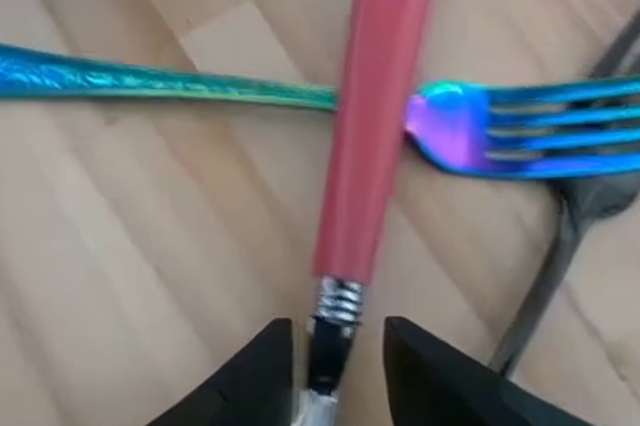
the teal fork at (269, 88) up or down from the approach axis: Up.
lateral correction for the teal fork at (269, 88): Left.
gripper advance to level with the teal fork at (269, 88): 1.5 in.
